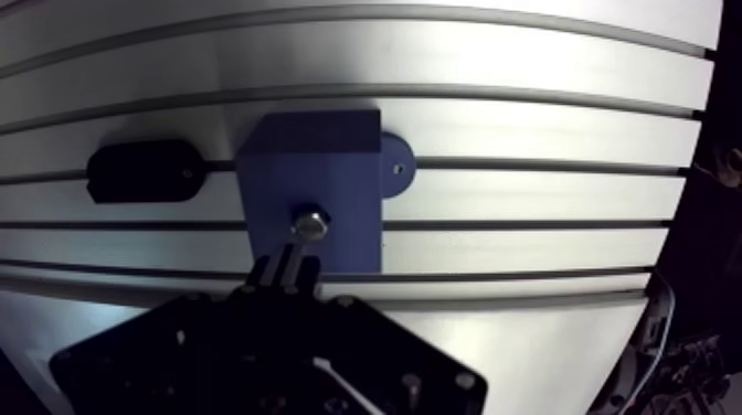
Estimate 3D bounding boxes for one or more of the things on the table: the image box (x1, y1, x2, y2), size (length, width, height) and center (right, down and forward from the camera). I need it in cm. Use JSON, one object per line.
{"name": "black plastic part", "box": [87, 139, 208, 203], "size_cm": [9.9, 4.1, 2.1], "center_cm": [-16.5, -2.7, 27.5]}

